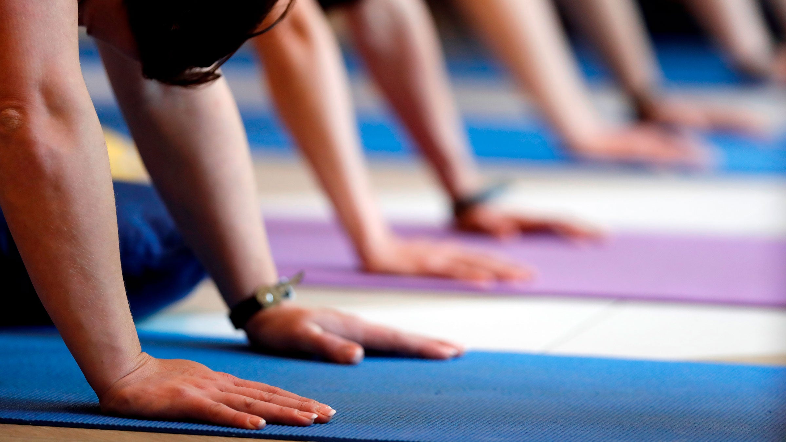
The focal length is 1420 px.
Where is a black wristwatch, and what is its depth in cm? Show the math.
Location: (264, 300)
Edges: (230, 320), (304, 274)
Size in the image = √((304 − 230)² + (320 − 274)²) = 87 px
True size ≈ 7.0 cm
Depth = focal length × true size ÷ size in the image = 1420 × 7.0 ÷ 87 = 114.3 cm
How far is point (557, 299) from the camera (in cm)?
139.4
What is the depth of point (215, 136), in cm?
109.1
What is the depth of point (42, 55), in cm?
91.8
